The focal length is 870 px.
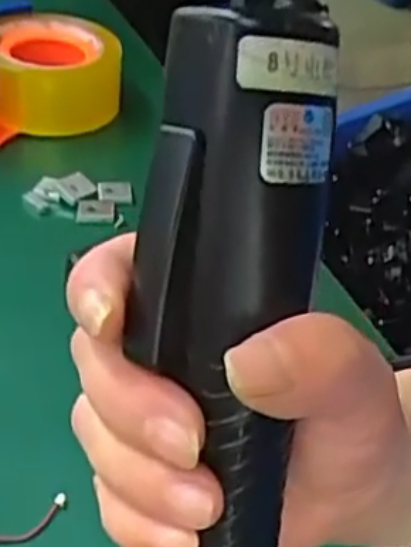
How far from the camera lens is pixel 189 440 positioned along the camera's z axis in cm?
18.9

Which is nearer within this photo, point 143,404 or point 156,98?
point 143,404

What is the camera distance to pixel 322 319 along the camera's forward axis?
0.625 feet

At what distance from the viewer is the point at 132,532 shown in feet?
0.667

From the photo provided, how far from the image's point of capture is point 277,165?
0.182 meters

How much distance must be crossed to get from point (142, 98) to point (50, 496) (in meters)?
0.388

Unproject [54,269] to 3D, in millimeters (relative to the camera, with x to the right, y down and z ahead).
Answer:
(-90, -2, 523)

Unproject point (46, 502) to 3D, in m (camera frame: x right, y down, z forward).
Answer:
(-0.073, 0.105, 0.396)

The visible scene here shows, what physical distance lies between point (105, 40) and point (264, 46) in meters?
0.491

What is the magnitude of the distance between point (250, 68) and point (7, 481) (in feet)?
0.923

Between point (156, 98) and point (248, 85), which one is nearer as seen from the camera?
point (248, 85)

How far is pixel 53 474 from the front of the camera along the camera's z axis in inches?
16.07

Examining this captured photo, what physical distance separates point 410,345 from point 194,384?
0.710m

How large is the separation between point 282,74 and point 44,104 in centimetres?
48.3

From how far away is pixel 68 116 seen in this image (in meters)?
0.656

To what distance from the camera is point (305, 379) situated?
0.591 feet

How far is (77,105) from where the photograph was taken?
2.156 feet

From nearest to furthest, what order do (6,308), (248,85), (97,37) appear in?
(248,85) < (6,308) < (97,37)

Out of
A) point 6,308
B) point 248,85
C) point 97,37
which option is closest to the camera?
point 248,85

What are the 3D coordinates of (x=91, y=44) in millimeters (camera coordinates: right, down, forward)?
(-84, -168, 658)

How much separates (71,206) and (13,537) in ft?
0.823

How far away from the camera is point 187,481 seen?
0.194 m

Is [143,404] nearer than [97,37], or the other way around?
[143,404]
